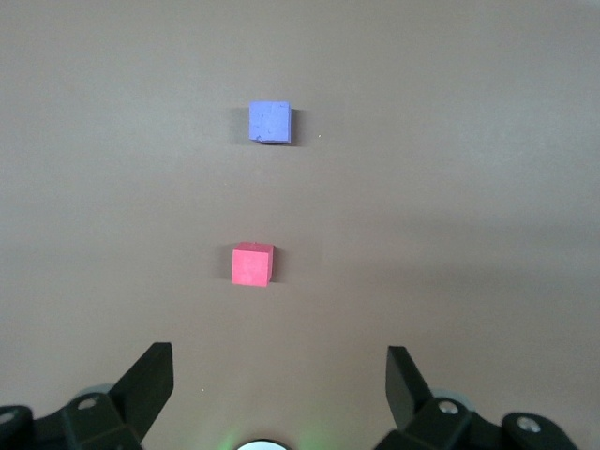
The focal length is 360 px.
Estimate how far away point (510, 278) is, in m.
0.645
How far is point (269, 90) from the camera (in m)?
0.608
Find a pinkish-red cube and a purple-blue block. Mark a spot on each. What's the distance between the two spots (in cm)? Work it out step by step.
Pinkish-red cube: at (253, 258), depth ~ 60.0 cm
Purple-blue block: at (269, 116), depth ~ 56.0 cm
Difference across the image ~ 22.3 cm
Depth difference = 60.0 - 56.0 = 4.0 cm
Straight-line distance = sqrt(difference across the image**2 + depth difference**2) = sqrt(22.3**2 + 4.0**2) = 22.7 cm
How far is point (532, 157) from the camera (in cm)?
60.8
